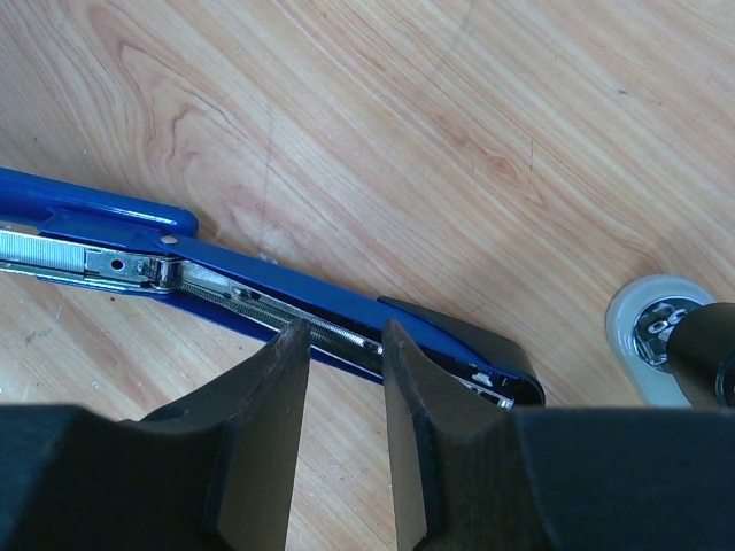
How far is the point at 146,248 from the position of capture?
0.530 feet

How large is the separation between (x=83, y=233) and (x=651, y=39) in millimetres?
217

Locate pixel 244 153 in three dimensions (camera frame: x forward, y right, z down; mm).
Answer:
(186, -50, -50)

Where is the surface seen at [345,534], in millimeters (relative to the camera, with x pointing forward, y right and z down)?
(192, -8, 114)

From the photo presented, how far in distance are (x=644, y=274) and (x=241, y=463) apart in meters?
0.161

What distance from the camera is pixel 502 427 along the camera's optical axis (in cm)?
3.7

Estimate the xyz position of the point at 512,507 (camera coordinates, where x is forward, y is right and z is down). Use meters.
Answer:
(0.036, 0.012, 0.019)

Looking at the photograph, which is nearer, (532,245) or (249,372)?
(249,372)

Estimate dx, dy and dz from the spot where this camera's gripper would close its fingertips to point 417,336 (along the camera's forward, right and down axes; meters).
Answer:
(0.009, 0.025, 0.003)

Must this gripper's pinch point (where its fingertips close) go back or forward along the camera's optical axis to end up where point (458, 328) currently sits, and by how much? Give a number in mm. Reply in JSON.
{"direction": "forward", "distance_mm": 21}

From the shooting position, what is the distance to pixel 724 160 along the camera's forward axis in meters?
0.160

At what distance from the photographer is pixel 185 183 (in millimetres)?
191

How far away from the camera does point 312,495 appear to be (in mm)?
193

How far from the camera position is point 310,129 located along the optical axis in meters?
0.181

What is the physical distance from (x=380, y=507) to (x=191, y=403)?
0.138 m

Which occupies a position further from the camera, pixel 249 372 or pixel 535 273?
pixel 535 273

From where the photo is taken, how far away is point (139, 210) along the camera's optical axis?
0.581 feet

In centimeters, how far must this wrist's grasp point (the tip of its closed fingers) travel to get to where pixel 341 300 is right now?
1.8

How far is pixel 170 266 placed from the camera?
0.166m

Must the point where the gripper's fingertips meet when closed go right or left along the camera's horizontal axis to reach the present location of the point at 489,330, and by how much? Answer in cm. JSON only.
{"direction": "right", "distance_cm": 5.6}

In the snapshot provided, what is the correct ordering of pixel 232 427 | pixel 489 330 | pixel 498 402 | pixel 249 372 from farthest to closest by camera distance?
pixel 489 330
pixel 498 402
pixel 249 372
pixel 232 427

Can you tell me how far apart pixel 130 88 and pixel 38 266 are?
8.6cm

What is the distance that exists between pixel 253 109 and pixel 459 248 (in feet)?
0.335

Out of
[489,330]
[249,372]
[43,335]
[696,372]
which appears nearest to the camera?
[249,372]

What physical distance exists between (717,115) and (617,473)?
18.3 centimetres

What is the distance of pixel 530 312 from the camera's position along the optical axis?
17.4cm
